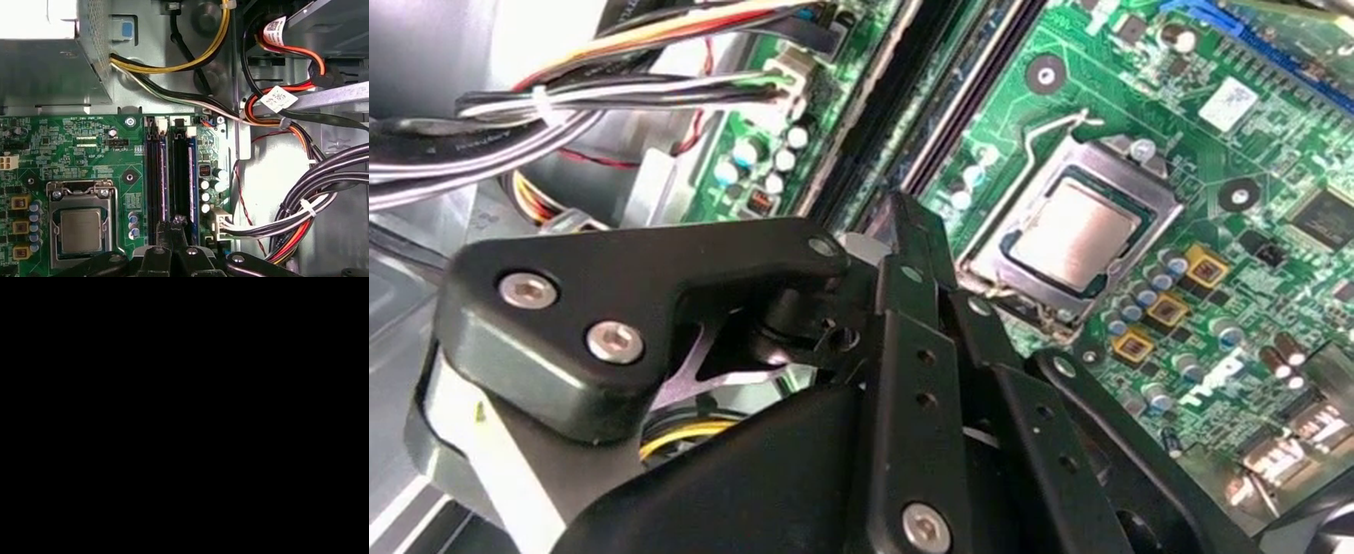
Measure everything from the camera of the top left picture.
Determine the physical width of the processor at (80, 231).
Close to 3.0 cm.
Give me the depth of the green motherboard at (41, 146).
Around 20.3 cm.
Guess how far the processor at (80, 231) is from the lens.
19.8 cm, roughly.
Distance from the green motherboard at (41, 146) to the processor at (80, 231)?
Best guess: 7.0 cm.
